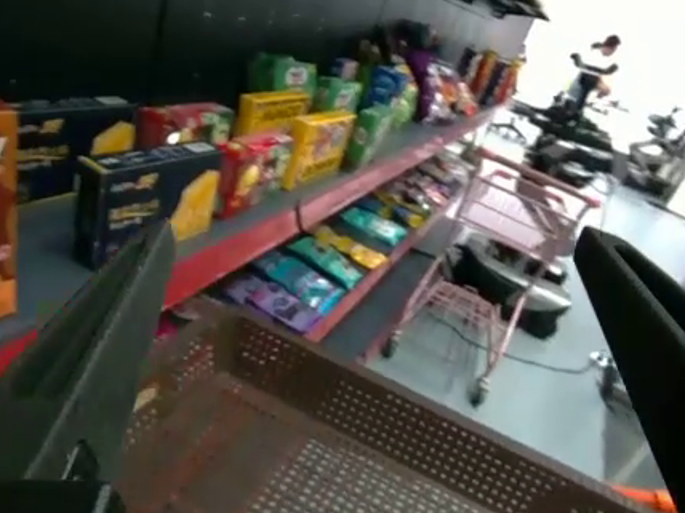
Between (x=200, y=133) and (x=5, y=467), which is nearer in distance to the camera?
(x=5, y=467)

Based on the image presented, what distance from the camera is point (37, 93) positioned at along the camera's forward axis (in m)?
0.63

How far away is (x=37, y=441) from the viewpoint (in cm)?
6.5

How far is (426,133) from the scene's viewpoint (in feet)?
4.59

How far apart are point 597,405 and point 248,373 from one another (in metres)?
2.06

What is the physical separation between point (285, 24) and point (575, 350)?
2.13m

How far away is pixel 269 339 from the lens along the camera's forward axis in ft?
1.88

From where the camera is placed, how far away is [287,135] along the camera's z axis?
0.76 metres

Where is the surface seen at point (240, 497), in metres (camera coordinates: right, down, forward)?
(-0.097, 0.230, 0.496)

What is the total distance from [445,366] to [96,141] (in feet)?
5.63

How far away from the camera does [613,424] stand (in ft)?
6.97

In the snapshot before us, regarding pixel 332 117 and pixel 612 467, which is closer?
pixel 332 117

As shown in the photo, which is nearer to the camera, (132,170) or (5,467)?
(5,467)

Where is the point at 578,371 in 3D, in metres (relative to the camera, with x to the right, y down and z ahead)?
(1.073, 0.525, 2.376)

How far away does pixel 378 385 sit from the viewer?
545 millimetres

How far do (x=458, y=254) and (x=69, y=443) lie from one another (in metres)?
2.33

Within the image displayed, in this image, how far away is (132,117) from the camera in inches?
24.57
